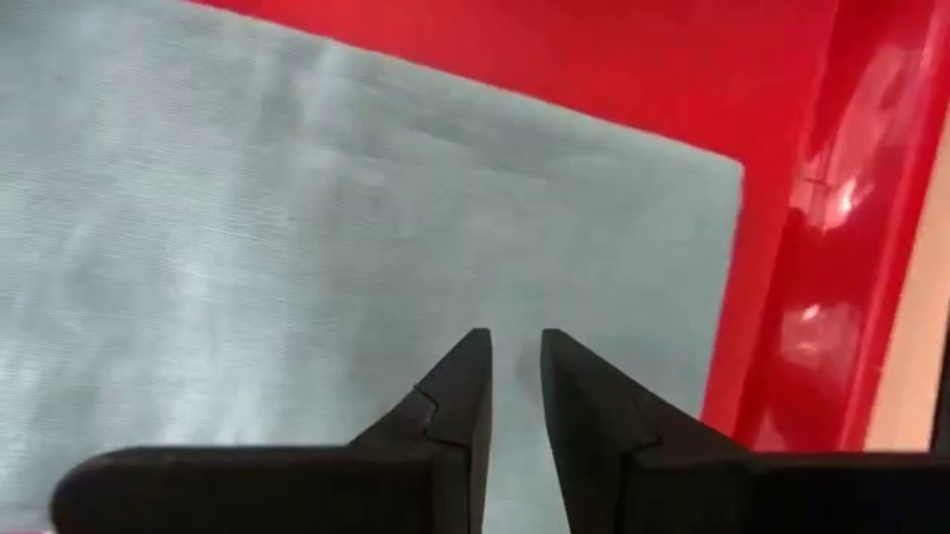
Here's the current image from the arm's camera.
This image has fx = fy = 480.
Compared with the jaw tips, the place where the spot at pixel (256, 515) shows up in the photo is lower.
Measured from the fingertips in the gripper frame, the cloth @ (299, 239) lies 2 inches to the left, 1 inch up and 1 inch forward.
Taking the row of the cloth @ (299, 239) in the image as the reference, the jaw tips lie below it.
